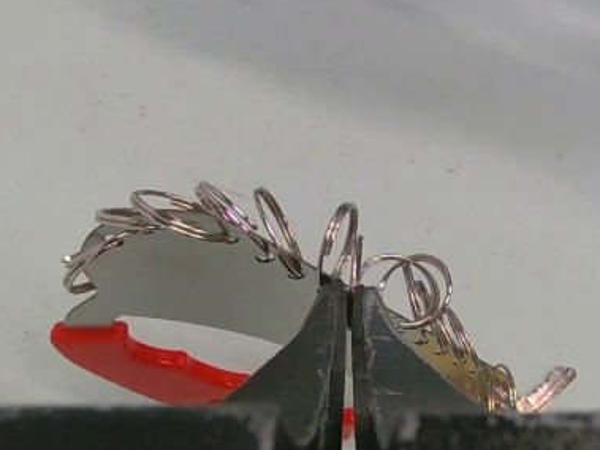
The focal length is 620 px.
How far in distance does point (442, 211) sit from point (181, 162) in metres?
0.13

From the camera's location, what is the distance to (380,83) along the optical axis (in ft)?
1.12

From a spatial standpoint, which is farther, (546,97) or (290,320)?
(546,97)

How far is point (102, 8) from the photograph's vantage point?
0.35 m

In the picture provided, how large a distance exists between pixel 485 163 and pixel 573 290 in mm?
79

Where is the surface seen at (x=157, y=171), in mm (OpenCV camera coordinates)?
(-66, -25, 295)

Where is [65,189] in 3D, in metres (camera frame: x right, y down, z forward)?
(-0.104, -0.016, 0.285)

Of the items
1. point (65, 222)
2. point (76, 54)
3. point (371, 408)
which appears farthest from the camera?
point (76, 54)

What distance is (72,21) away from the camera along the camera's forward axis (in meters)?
0.34

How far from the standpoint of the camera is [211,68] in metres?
0.33

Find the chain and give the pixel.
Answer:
(243, 225)

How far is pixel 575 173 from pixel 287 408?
28.9 centimetres

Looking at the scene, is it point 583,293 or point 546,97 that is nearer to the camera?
point 583,293

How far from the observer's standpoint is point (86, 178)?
0.949 ft

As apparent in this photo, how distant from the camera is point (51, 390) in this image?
0.24 meters

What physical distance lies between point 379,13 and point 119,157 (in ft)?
0.59

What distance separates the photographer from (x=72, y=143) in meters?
0.30

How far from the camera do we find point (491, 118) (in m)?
0.34
